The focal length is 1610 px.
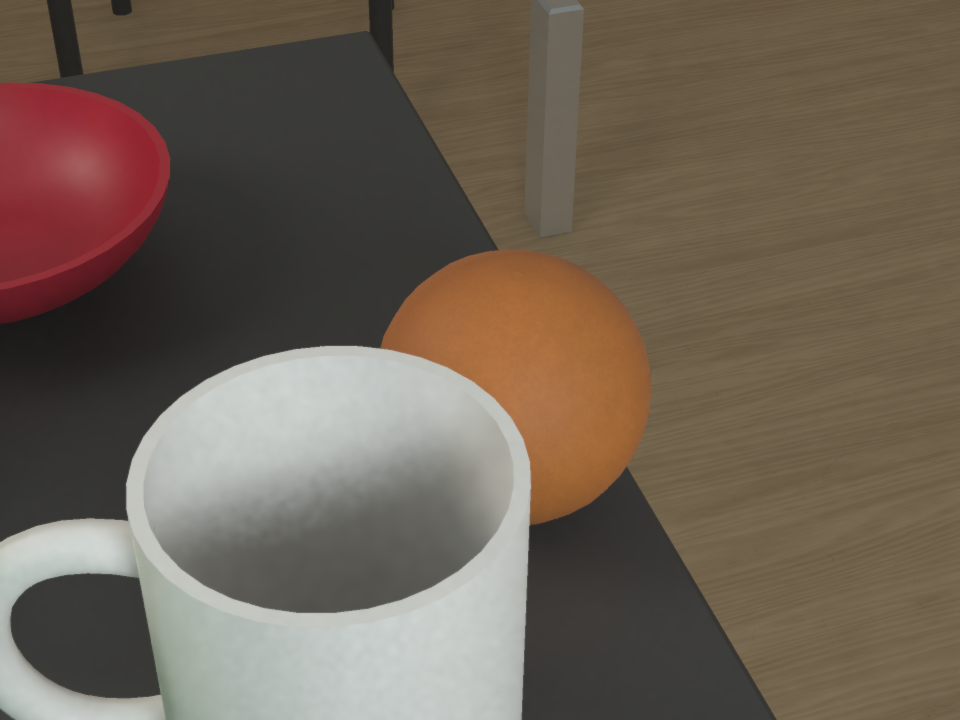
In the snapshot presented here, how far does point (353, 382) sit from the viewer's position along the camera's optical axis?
318 millimetres

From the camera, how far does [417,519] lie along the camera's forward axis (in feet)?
1.11

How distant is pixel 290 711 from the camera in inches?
10.84

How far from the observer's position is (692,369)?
173.0cm

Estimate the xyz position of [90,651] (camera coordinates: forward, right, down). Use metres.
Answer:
(0.369, -0.089, 0.067)

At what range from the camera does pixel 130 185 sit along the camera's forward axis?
1.605 feet

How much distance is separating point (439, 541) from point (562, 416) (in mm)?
42

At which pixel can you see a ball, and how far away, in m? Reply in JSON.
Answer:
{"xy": [539, 363], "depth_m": 0.357}

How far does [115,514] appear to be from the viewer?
40.2cm

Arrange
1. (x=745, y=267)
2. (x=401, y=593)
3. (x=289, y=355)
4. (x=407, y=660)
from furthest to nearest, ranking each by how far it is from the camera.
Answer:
1. (x=745, y=267)
2. (x=401, y=593)
3. (x=289, y=355)
4. (x=407, y=660)

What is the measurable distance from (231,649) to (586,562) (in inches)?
5.50

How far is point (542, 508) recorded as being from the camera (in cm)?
37.3

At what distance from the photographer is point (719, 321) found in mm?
1794

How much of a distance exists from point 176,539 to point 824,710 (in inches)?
45.61

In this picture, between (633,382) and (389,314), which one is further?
(389,314)

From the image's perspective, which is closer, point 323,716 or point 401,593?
point 323,716

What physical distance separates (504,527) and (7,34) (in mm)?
2170

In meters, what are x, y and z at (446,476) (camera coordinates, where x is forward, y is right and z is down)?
(0.325, -0.007, 0.023)
